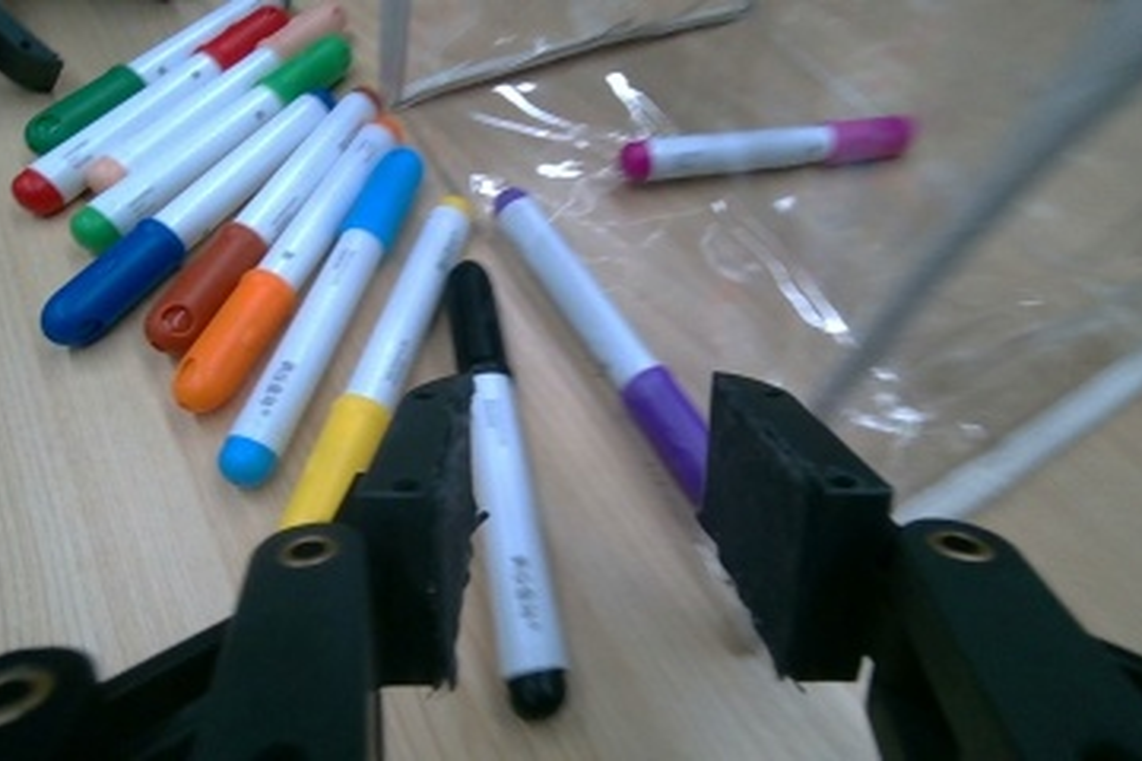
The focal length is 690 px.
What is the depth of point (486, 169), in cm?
26.6
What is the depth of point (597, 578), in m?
0.182
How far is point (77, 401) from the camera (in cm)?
19.7
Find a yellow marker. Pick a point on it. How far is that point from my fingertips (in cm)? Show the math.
Where the fingertips would meet: pixel (586, 421), depth: about 11.2 cm
Yellow marker: pixel (363, 410), depth: about 18.7 cm
Forward = object depth - fingertip depth = 18.7 - 11.2 = 7.5 cm
Right of the fingertips: about -5.5 cm
Down from the fingertips: about 0.2 cm
Straight-line distance = sqrt(forward^2 + right^2 + down^2) = sqrt(7.5^2 + (-5.5)^2 + 0.2^2) = 9.3 cm
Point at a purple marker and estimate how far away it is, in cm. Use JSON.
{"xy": [664, 416], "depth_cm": 19.3}
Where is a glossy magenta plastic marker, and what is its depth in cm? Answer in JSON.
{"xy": [858, 141], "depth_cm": 28.5}
